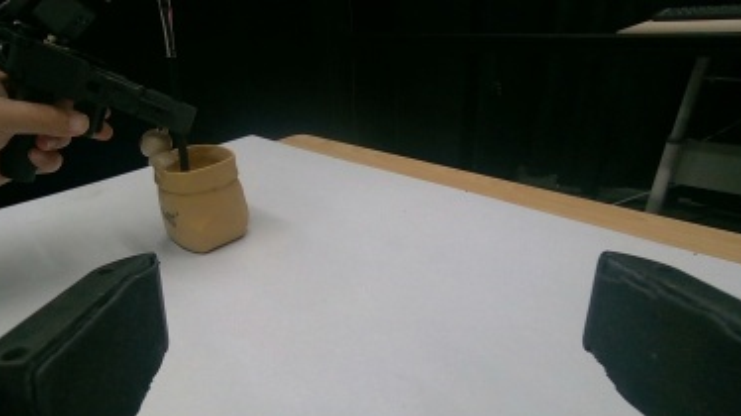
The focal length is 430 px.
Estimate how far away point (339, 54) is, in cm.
149.6
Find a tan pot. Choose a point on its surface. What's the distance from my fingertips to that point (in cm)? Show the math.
Where the fingertips would meet: pixel (367, 270), depth ≈ 11.2 cm
Tan pot: pixel (203, 193), depth ≈ 35.8 cm
Ahead = object depth - fingertip depth = 35.8 - 11.2 = 24.6 cm
Right of the fingertips ≈ -11.7 cm
Down from the fingertips ≈ -4.7 cm
Straight-line distance = √(ahead² + right² + down²) = √(24.6² + (-11.7)² + (-4.7)²) = 27.6 cm
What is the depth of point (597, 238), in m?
0.359
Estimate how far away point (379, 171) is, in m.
0.529
